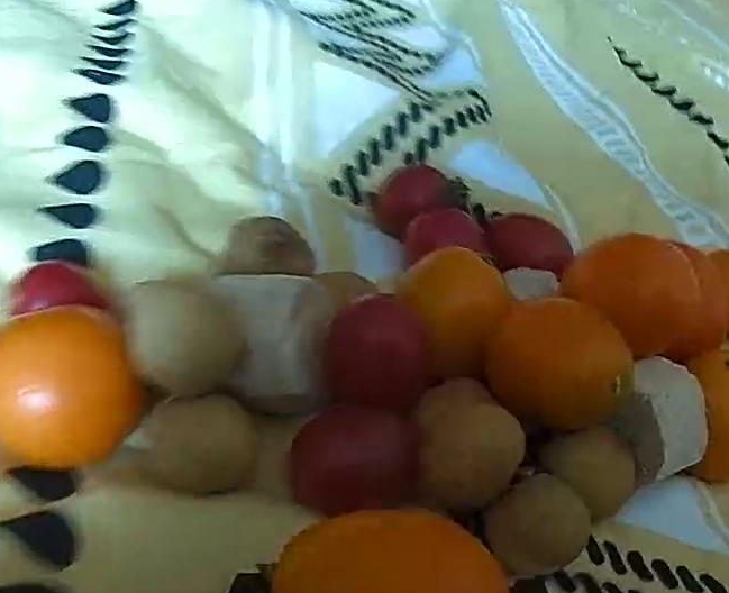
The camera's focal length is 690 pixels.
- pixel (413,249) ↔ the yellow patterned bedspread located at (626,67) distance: 25.7 centimetres.
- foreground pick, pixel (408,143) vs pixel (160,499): Pixel (160,499).
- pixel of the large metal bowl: No large metal bowl in this image.
